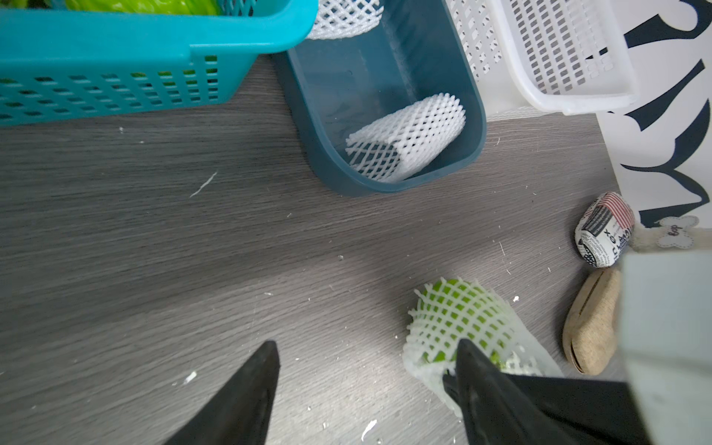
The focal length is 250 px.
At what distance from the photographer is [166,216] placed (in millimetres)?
162

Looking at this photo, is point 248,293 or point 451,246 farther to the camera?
point 451,246

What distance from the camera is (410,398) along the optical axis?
0.700 ft

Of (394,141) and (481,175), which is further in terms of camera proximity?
(481,175)

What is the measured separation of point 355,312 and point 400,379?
68 mm

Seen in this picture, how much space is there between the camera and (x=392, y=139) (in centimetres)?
18.0

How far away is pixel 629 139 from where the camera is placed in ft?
1.659

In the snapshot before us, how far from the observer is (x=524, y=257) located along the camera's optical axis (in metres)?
0.314

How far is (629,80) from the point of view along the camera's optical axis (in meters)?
0.305

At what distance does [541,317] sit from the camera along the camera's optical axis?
0.308 meters

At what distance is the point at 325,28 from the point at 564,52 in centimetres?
34.7

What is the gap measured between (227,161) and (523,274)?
1.121 feet

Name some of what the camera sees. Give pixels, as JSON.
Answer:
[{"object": "tray", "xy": [384, 188]}]

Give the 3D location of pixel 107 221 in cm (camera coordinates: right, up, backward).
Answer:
(-15.3, -0.4, -14.9)

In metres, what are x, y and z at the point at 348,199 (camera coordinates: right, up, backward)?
(-0.013, 0.012, -0.221)

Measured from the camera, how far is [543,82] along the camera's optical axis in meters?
0.365

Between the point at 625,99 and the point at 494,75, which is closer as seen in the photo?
the point at 494,75

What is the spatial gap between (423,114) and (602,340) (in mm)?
331
